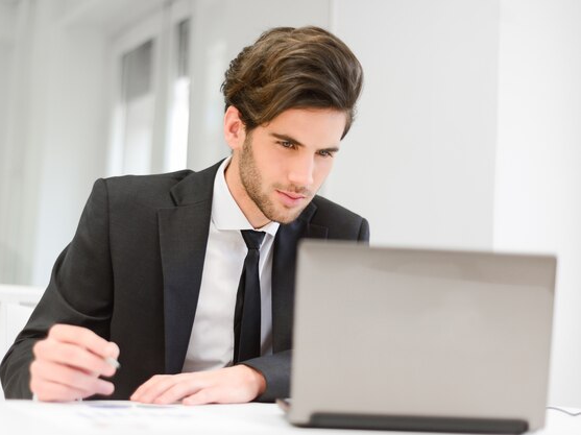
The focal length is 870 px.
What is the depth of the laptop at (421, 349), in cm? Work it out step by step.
Endpoints: (293, 337), (552, 337)
Real size ≈ 26.7 cm
Size in the image = 552 - 293 = 259 px
Distance = focal length * real size / size in the image = 870 * 26.7 / 259 = 89.7 cm
